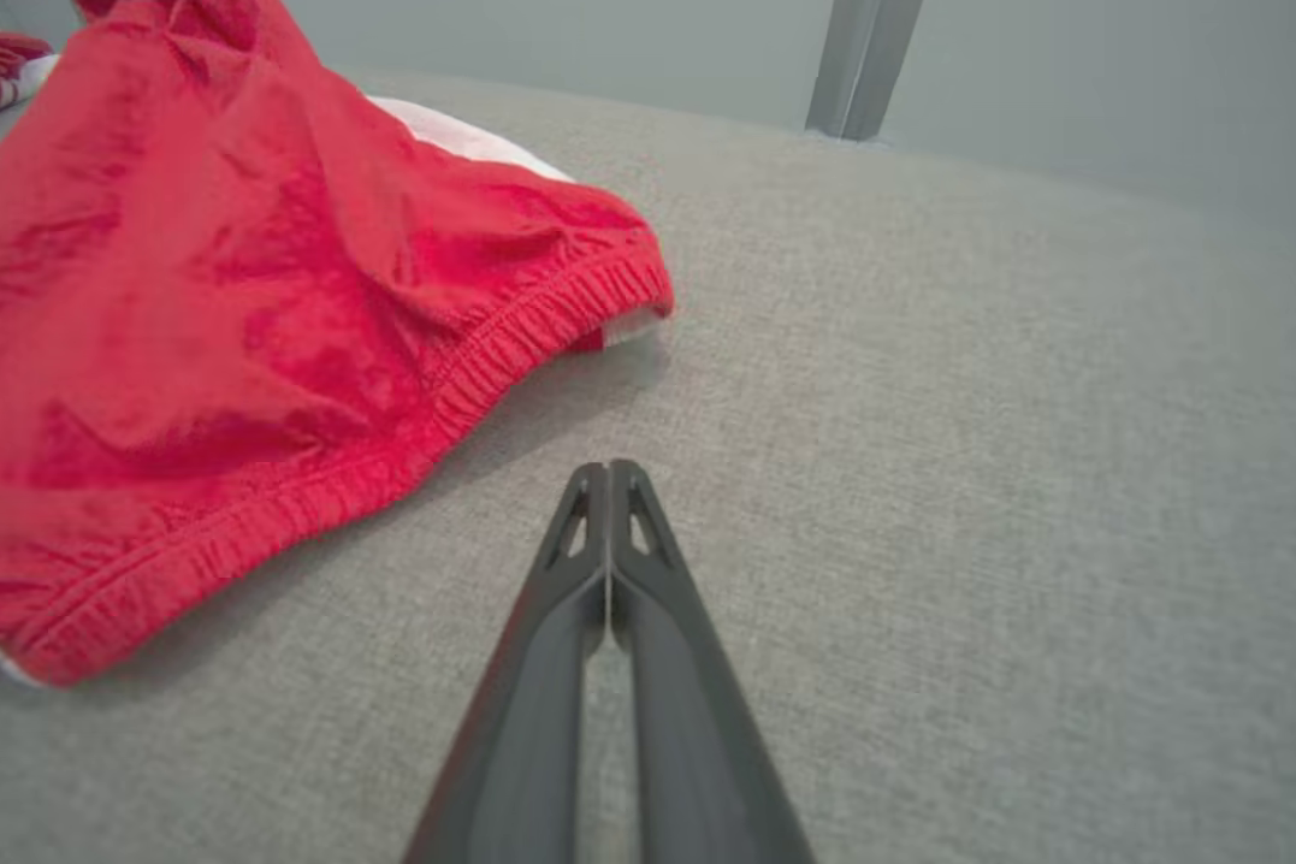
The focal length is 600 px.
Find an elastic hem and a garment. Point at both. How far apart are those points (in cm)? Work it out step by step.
Elastic hem: pixel (102, 617), depth ≈ 12.3 cm
Garment: pixel (226, 299), depth ≈ 15.6 cm
Difference across the image ≈ 7.5 cm
Depth difference = 15.6 - 12.3 = 3.3 cm
Distance = √(difference across the image² + depth difference²) = √(7.5² + 3.3²) = 8.2 cm
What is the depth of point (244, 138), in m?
0.171
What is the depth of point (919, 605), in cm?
14.0
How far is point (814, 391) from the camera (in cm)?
18.2
